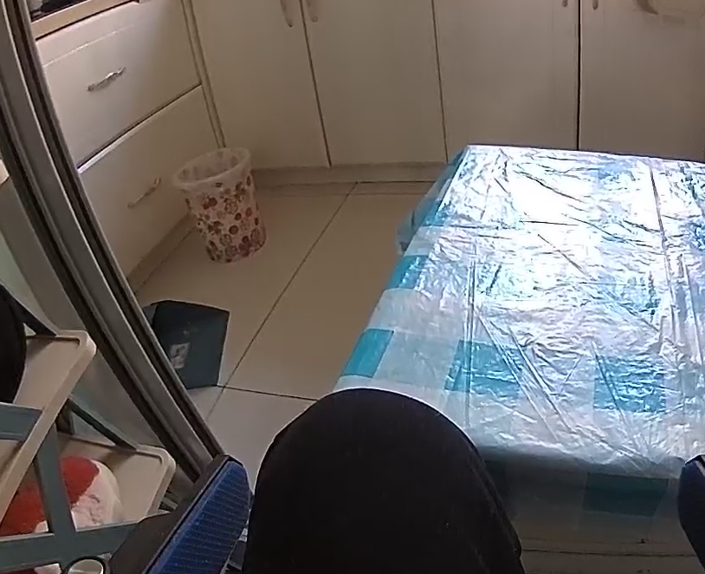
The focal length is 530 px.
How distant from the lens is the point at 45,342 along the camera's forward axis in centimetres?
40.4

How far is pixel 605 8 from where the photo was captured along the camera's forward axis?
1.04 metres

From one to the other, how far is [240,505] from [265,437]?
85.1 cm

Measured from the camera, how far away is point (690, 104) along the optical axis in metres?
1.09

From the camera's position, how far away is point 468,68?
50.04 inches

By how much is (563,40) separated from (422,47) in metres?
0.36

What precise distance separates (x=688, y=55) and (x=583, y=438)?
3.819 ft

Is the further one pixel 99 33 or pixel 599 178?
pixel 99 33

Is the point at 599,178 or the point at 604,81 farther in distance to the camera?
the point at 604,81

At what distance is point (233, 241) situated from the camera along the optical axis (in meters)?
1.38

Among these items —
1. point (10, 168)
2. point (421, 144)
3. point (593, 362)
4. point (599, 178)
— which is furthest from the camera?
point (421, 144)

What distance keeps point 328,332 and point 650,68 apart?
3.249 ft

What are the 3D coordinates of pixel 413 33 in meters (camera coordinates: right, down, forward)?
(0.133, -0.654, 1.263)

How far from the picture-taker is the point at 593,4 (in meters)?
1.04

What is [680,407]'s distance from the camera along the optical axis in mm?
316

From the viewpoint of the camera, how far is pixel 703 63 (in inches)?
39.82

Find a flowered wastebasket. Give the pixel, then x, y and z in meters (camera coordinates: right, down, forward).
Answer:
(222, 207), at (-0.335, -0.199, 1.319)

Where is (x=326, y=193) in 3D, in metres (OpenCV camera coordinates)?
(-0.085, -0.283, 1.618)
